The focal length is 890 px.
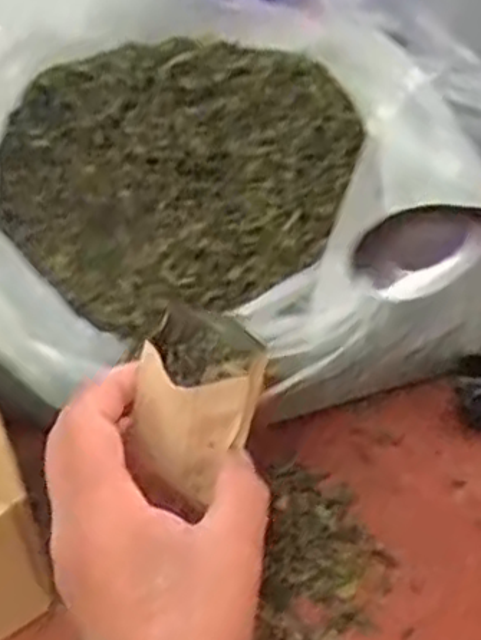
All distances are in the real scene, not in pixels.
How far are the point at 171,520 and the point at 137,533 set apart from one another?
16 mm

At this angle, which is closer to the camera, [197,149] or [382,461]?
[382,461]

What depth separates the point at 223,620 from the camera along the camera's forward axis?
30.6 centimetres

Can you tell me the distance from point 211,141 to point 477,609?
347 mm

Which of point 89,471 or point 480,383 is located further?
point 480,383

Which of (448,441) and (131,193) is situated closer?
(448,441)

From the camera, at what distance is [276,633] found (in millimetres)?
413

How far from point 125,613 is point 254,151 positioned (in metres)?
0.368

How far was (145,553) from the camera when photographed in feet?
1.010

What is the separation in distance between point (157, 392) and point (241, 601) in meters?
0.086

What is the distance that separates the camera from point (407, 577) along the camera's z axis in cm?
44.3

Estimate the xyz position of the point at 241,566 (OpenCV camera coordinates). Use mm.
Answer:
(1, 89, 312)

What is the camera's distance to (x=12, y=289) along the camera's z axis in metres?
0.438

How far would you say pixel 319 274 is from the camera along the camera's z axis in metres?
0.511

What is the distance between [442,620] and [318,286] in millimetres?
195

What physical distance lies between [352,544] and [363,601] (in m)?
0.033

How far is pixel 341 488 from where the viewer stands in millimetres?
483

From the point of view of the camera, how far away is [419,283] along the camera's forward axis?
38.9 centimetres

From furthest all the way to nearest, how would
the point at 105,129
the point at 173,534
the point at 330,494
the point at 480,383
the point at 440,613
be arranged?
the point at 105,129 > the point at 480,383 > the point at 330,494 > the point at 440,613 > the point at 173,534

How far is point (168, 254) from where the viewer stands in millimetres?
543

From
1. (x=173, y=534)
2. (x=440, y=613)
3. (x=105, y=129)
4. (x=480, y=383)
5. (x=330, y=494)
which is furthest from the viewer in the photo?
(x=105, y=129)

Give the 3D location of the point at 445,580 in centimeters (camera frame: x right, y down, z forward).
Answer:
(10.6, 13.4, 44.4)

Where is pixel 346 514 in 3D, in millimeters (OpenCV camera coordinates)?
(57, 104, 468)
